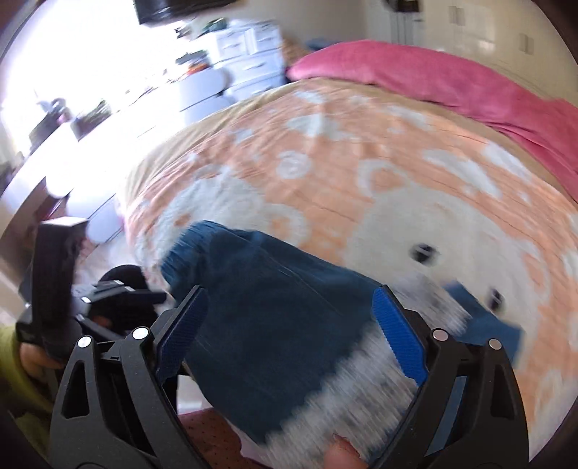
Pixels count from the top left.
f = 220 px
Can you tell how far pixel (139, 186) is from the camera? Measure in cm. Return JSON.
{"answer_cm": 40.6}
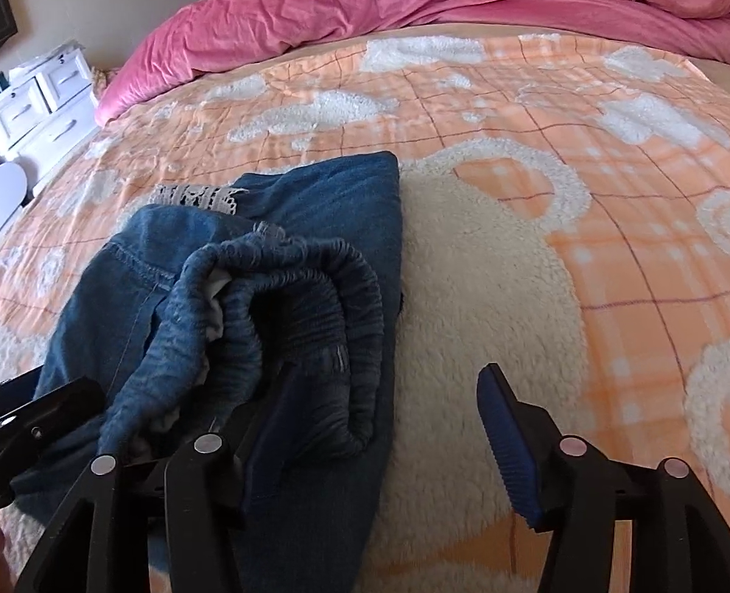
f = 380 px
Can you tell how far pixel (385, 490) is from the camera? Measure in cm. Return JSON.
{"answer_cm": 11.9}
